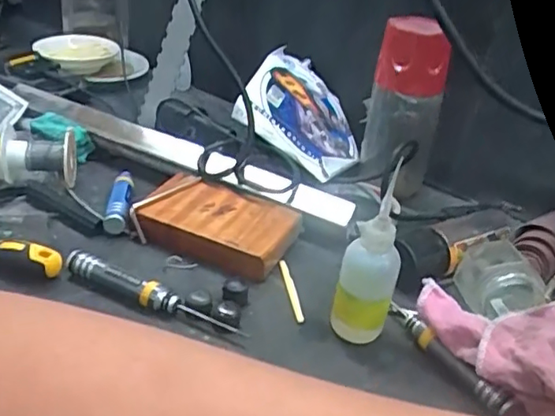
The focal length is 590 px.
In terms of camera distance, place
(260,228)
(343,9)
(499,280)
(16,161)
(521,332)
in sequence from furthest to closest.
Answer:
(343,9) → (16,161) → (260,228) → (499,280) → (521,332)

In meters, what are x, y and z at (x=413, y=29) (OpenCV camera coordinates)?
(0.117, -0.153, 0.510)

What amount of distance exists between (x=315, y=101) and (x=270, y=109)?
82mm

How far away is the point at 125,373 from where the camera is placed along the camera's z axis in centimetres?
17.0

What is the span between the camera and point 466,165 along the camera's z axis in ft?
1.962

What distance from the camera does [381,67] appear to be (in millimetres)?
554

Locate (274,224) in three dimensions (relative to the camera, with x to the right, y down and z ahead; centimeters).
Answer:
(-0.2, 1.4, 47.5)

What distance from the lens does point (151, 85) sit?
681 mm

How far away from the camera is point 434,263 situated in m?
0.462

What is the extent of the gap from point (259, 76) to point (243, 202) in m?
0.156

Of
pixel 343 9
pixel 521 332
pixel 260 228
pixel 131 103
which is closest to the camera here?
pixel 521 332

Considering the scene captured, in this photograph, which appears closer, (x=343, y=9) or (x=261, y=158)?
(x=261, y=158)

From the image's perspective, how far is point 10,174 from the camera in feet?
1.763

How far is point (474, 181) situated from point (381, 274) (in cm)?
26.9

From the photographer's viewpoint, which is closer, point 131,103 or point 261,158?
point 261,158

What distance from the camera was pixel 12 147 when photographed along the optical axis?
20.51 inches

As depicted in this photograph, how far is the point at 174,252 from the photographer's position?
46.3 centimetres

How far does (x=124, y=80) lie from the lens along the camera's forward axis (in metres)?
0.745

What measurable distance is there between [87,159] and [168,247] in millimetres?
179

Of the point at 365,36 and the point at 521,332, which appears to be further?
the point at 365,36

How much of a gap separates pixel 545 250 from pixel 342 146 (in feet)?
0.734

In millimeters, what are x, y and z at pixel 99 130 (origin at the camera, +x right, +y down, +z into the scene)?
(-174, -76, 580)

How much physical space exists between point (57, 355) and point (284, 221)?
315 mm
